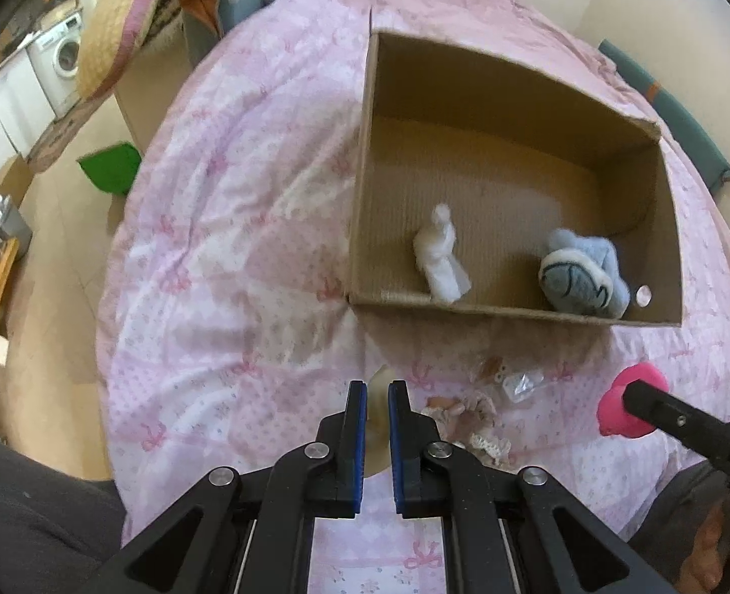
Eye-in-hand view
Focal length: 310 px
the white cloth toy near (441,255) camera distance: 0.227 m
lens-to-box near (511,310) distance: 0.149 m
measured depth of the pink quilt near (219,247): 0.229 m
